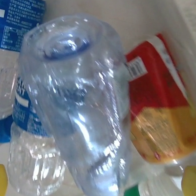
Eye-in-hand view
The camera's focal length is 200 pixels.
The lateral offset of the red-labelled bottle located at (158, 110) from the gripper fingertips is 0.04 m to the right.
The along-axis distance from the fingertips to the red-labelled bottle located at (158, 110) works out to 0.05 m.
